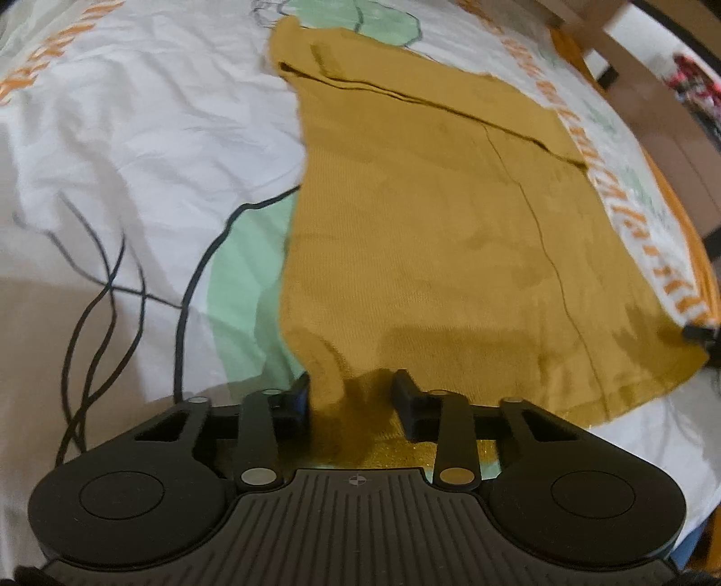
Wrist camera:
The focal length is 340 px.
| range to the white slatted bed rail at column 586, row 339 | not in this picture |
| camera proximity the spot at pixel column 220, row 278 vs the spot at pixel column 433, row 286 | the spot at pixel column 220, row 278 |
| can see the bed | yes |
